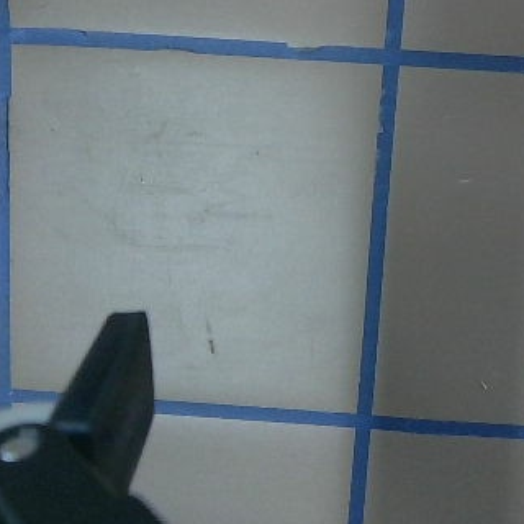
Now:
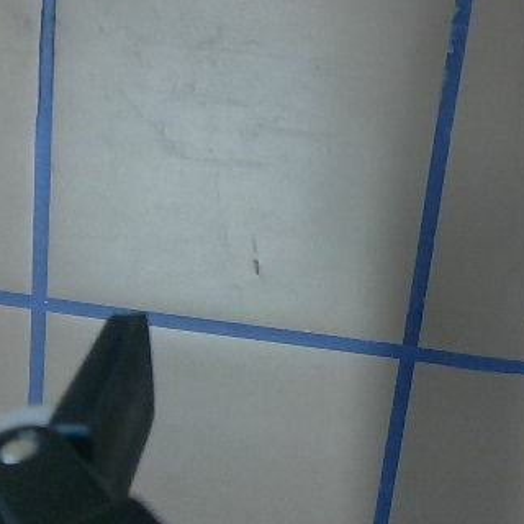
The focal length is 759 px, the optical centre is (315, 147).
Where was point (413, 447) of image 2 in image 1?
[376, 517]
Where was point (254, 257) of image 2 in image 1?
[208, 337]
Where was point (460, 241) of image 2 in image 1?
[405, 310]
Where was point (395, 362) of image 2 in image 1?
[351, 432]
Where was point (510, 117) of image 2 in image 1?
[441, 189]
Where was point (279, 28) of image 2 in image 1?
[219, 119]
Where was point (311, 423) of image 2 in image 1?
[275, 498]
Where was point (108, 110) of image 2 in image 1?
[63, 205]
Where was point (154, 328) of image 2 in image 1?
hidden
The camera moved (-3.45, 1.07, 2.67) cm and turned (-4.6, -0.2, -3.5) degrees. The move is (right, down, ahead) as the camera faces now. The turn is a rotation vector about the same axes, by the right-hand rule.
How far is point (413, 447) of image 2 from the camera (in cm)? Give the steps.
Match in image 1: (376, 517)
Lens distortion: small
Corrected for the turn = (376, 517) rotated by (4.6, 0.2, 3.5) degrees = (356, 447)
Shift in x = 356 − 413 = -57 px
Pixels from centre = 356 − 315 = 41 px
Depth = (focal length × move right − pixels from centre × move ahead) ÷ shift = (759 × (-3.45) − 41 × 2.67) ÷ (-57) = (-2618.55 − 109.47) ÷ (-57) = -2728.02 ÷ (-57) = 47.9 cm
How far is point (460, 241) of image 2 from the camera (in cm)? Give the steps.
Match in image 1: (405, 310)
Lens distortion: small
Corrected for the turn = (405, 310) rotated by (4.6, 0.2, 3.5) degrees = (398, 252)
Shift in x = 398 − 460 = -62 px
Pixels from centre = 398 − 315 = 83 px
Depth = (focal length × move right − pixels from centre × move ahead) ÷ shift = (759 × (-3.45) − 83 × 2.67) ÷ (-62) = (-2618.55 − 221.61) ÷ (-62) = -2840.16 ÷ (-62) = 45.8 cm
